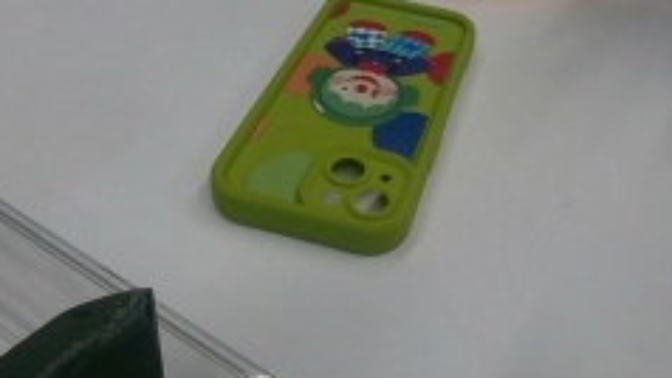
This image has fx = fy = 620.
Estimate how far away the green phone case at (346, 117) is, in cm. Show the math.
Actual size ≈ 7.6 cm
Endpoints: (265, 90), (439, 149)
Size in the image = √((439 - 265)² + (149 - 90)²) = 184 px
Distance = focal length · actual size / size in the image = 620 · 7.6 / 184 = 25.6 cm
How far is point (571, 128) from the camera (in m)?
0.272
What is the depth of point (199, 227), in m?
0.221
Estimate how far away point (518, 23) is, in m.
0.321
